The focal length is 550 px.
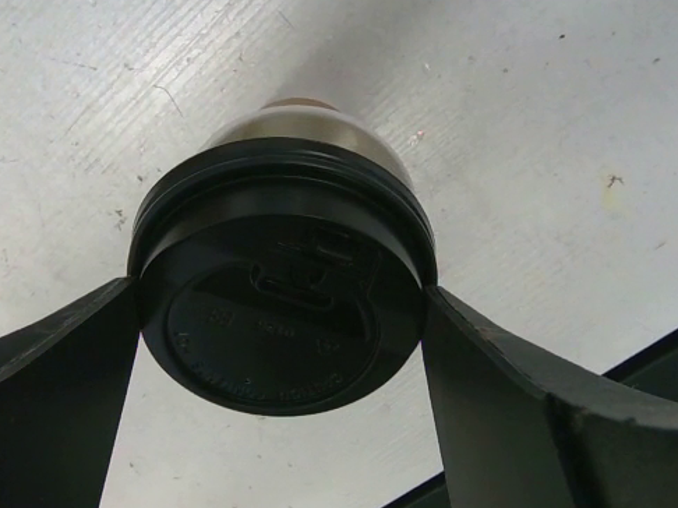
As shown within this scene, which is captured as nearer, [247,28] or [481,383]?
[481,383]

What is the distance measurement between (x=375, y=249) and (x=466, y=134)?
17.0 cm

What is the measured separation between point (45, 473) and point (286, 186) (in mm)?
75

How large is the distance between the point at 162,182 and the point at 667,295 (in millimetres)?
304

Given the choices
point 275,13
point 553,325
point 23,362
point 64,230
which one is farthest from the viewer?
point 553,325

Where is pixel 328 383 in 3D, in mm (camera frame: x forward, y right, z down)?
(157, -3, 36)

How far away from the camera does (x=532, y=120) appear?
0.279 meters

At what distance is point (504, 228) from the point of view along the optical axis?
304 mm

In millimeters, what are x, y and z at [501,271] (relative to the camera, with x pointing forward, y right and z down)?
(316, 90, 9)

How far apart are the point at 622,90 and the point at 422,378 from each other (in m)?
0.194

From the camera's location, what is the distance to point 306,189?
0.419ft

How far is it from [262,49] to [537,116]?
0.459ft

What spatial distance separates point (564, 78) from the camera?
271 millimetres

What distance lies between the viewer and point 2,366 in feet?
0.272

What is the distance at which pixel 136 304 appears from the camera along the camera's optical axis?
5.48 inches

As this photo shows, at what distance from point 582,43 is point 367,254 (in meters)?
0.198

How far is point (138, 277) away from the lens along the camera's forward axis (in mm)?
140

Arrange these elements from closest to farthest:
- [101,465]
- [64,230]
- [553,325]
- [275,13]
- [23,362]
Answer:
[23,362], [101,465], [275,13], [64,230], [553,325]

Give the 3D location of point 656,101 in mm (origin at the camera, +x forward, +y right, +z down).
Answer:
(278, 156, -76)

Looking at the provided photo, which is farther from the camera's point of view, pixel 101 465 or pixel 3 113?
pixel 3 113

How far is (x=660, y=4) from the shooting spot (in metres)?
0.259

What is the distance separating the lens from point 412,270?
136mm

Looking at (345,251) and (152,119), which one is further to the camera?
(152,119)
